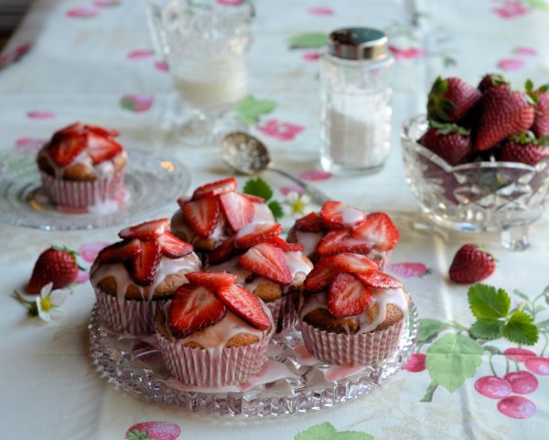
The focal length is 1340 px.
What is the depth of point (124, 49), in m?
1.335
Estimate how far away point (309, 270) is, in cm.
84.0
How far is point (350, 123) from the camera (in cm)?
107.4
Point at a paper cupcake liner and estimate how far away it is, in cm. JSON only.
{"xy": [211, 361], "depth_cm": 77.9}
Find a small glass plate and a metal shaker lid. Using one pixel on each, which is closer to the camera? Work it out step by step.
Small glass plate: pixel (255, 395), depth ≈ 78.1 cm
Metal shaker lid: pixel (358, 43), depth ≈ 104.5 cm
Comparison: 78.1 < 104.5
Closer: small glass plate
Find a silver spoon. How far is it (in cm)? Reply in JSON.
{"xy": [258, 161], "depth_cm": 109.2}
